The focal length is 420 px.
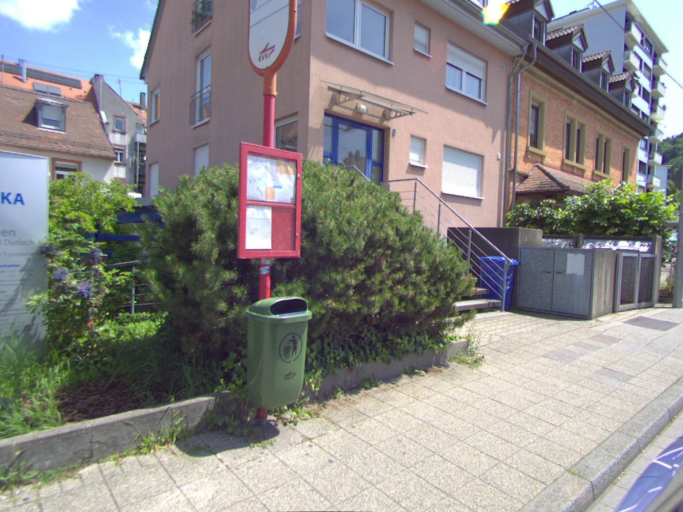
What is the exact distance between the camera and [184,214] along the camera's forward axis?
3.14m

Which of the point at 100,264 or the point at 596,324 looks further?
the point at 596,324

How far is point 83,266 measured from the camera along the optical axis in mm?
4579

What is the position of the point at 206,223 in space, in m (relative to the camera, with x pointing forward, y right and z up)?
(3.10, -1.00, 0.23)

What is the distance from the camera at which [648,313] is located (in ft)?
29.2

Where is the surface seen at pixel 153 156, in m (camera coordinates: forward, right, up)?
(15.98, -7.24, 3.69)

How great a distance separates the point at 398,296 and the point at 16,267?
5.81 metres

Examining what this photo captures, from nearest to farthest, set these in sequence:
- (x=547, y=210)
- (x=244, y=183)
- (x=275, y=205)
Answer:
(x=244, y=183)
(x=275, y=205)
(x=547, y=210)

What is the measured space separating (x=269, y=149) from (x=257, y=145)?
0.34ft

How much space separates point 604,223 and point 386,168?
21.2 ft

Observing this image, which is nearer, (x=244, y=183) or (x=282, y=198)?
(x=244, y=183)

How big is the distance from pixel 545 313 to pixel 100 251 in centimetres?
759

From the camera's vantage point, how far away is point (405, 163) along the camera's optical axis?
1066 cm

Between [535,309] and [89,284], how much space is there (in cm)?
788

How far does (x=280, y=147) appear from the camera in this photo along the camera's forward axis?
295 cm

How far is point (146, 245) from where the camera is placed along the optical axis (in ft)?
10.5

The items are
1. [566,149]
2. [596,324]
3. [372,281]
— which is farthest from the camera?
[566,149]

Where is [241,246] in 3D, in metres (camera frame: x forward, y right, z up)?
(2.80, -0.67, 0.06)

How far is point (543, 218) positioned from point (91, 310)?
12.8 m

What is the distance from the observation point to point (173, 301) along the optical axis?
120 inches

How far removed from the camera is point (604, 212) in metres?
11.9

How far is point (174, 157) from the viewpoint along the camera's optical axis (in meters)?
14.4
